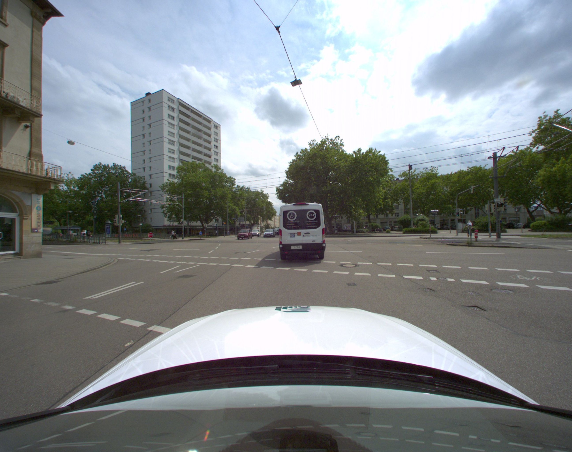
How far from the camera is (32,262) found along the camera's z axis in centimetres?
1103

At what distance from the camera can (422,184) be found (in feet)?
194

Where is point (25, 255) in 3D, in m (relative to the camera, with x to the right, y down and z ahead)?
(-15.01, 1.70, 12.17)

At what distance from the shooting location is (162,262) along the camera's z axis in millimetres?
10836

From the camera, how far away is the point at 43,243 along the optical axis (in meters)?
13.1

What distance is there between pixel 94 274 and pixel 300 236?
337 inches

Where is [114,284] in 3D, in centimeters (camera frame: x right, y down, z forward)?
(-530, 179, 648)

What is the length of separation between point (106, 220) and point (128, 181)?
41.0 ft

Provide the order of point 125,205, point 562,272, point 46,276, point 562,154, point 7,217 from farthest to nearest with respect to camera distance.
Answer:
point 125,205
point 562,154
point 7,217
point 46,276
point 562,272

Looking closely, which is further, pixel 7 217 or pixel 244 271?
pixel 7 217

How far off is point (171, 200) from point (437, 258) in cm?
6846

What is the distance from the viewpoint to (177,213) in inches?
2146

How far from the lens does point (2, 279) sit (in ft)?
24.7

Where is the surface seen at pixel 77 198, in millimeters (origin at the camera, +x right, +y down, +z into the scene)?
(-60476, -7460, 60948)

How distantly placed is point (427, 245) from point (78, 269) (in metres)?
18.5

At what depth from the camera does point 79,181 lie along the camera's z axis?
2399 inches

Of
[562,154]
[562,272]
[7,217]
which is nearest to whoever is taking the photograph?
[562,272]

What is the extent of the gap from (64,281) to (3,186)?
361 inches

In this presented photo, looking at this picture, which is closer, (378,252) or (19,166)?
(378,252)

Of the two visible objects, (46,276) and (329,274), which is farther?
(46,276)

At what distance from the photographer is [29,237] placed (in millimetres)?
12345

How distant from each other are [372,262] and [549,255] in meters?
7.03

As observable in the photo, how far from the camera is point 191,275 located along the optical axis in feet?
23.2
